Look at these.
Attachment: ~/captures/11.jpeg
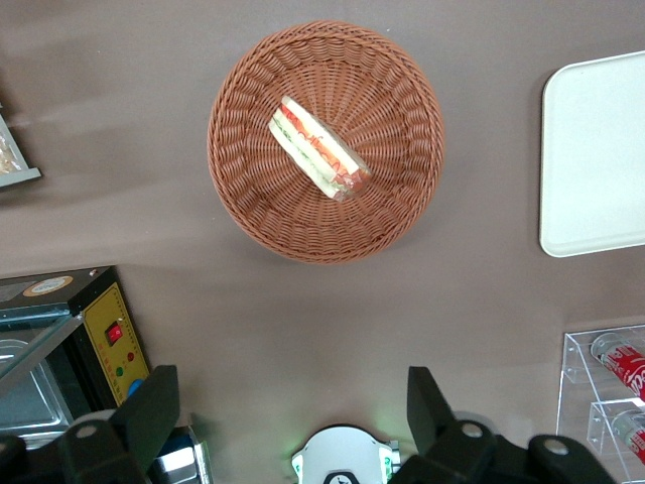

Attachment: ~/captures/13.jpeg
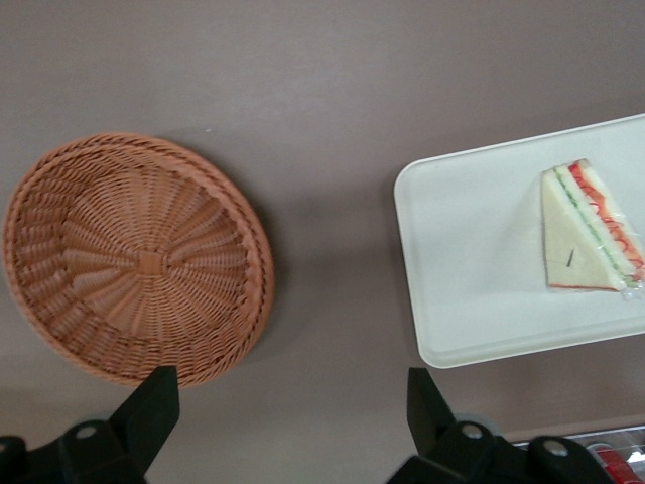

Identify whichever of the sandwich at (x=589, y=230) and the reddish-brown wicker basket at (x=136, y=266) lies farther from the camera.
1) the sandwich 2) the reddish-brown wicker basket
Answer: 2) the reddish-brown wicker basket
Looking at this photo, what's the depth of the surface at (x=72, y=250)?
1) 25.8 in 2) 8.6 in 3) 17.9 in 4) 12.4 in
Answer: 3) 17.9 in
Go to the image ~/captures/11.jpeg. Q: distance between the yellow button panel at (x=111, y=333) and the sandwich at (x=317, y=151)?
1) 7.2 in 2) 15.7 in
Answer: 2) 15.7 in
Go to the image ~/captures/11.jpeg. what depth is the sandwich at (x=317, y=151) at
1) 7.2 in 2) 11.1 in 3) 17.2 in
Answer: 3) 17.2 in
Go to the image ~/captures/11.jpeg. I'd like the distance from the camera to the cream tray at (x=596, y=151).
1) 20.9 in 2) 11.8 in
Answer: 1) 20.9 in
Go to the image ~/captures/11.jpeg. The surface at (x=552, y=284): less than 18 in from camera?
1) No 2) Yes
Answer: 1) No
